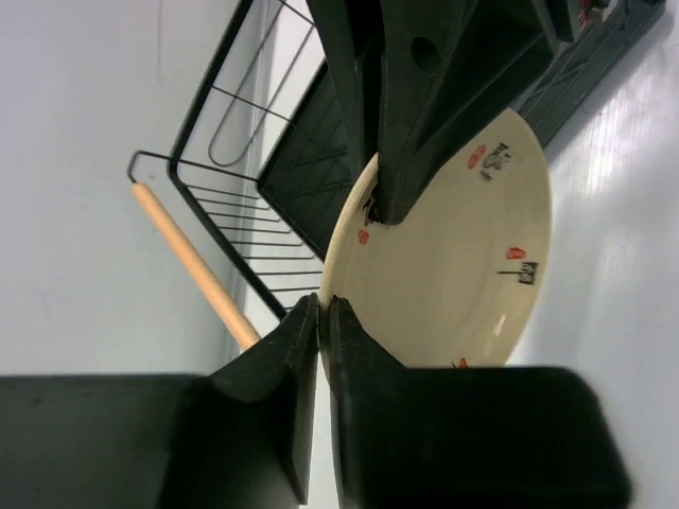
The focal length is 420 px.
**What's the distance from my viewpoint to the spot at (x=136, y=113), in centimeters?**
Somewhere near 57.2 centimeters.

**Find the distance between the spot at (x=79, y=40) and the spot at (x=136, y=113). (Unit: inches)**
approx 4.0 inches

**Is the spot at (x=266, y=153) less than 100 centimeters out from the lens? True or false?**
True.

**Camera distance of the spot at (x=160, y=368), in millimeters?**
Around 654 millimeters.

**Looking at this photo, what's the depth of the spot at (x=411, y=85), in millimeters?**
It's 103 millimeters away.

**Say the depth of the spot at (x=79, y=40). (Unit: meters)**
Close to 0.506 meters.

